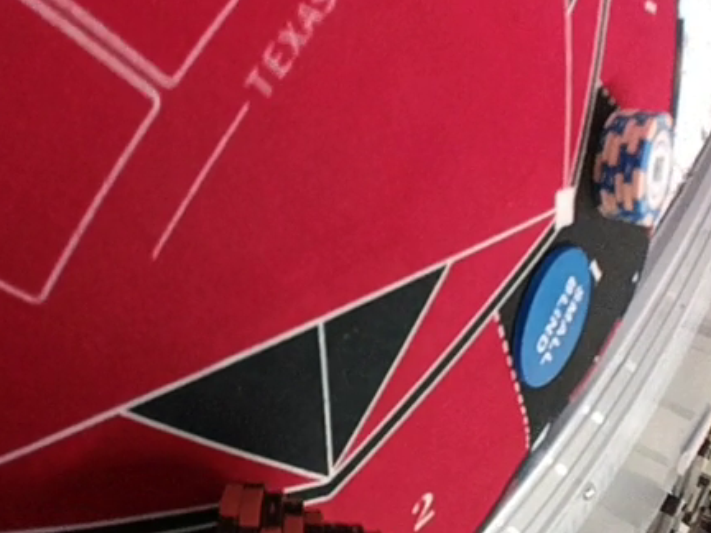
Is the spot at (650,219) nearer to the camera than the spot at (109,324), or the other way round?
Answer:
the spot at (109,324)
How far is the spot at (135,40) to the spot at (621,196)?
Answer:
15.8 cm
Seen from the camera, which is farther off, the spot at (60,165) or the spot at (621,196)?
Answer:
the spot at (621,196)
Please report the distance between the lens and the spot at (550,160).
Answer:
15.9 cm
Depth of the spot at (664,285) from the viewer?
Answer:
29.9 cm
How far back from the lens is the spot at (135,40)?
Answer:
7.1 cm
